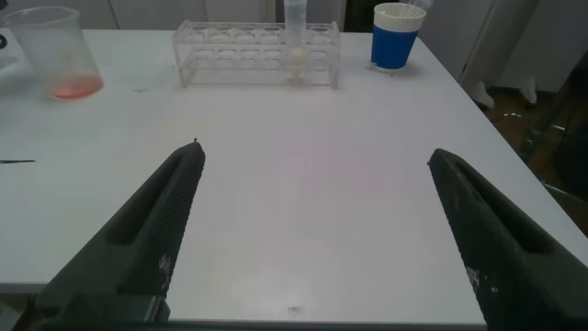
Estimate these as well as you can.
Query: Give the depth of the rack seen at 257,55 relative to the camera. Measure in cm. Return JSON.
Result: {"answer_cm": 44.5}
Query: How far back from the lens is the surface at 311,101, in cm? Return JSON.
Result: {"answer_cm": 42.5}
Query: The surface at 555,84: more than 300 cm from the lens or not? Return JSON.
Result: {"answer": false}
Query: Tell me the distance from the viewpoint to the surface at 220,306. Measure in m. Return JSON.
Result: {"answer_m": 0.216}
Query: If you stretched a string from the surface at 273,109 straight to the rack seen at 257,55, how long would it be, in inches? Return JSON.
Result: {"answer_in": 3.9}
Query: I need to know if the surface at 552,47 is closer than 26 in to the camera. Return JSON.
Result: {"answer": false}
